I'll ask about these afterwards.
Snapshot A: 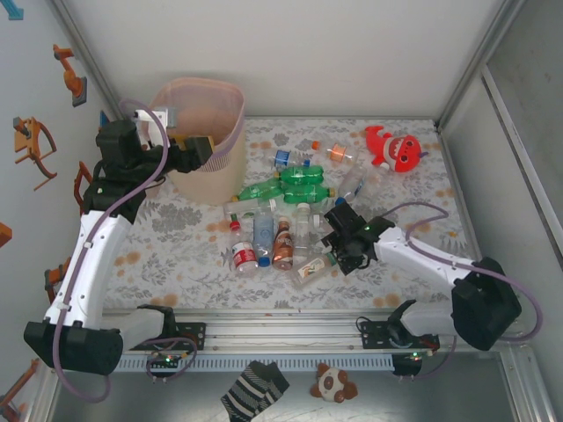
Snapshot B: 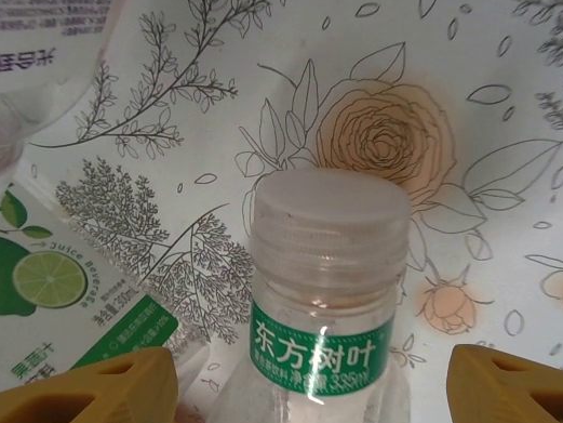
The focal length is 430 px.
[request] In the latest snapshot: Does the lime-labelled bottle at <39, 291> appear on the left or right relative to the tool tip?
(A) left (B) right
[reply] A
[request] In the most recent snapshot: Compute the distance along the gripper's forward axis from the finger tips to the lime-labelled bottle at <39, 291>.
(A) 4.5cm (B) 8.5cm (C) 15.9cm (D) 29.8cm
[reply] A
